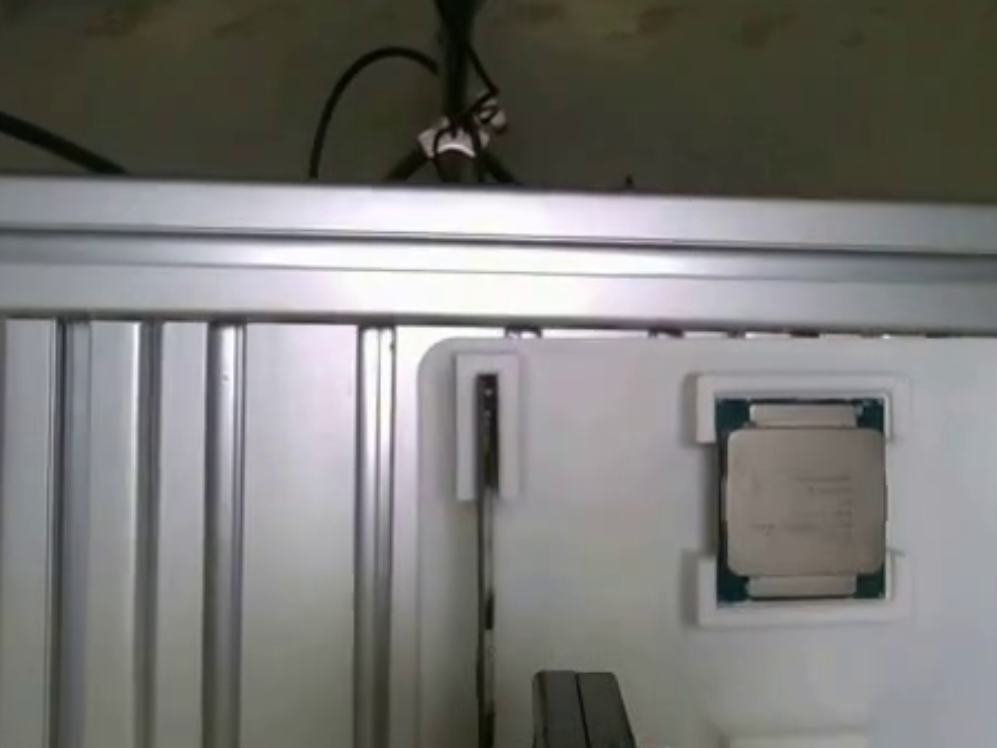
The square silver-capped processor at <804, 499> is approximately 42 mm in width.
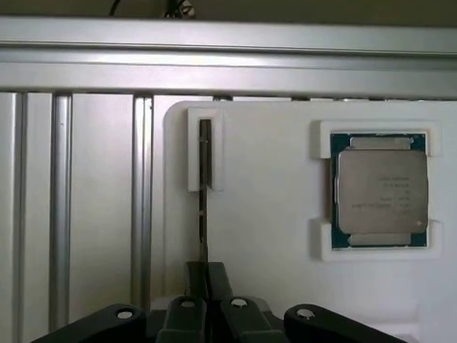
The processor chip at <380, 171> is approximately 44 mm in width.
